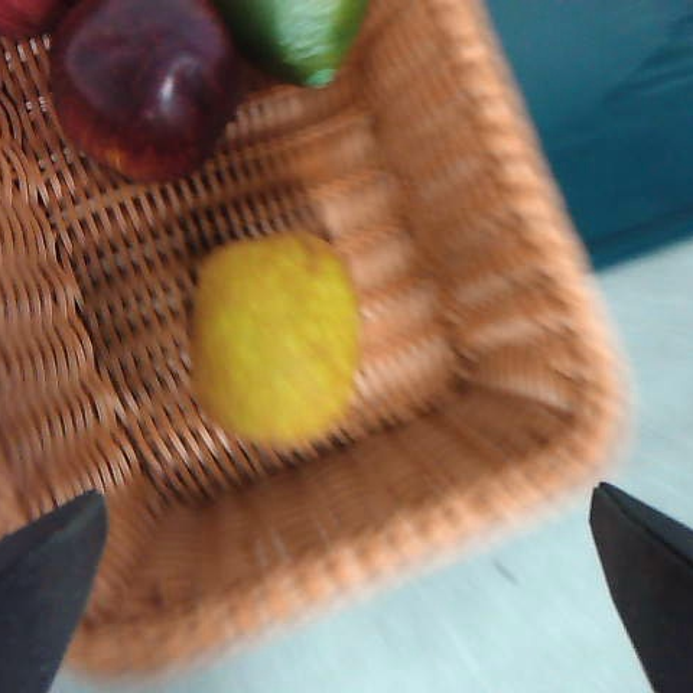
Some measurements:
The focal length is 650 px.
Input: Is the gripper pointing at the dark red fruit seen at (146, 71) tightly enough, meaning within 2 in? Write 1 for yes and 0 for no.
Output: 0
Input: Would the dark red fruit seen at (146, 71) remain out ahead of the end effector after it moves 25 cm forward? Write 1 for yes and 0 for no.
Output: 0
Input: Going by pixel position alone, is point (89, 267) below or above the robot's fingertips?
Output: above
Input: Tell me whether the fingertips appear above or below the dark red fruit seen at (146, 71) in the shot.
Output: below
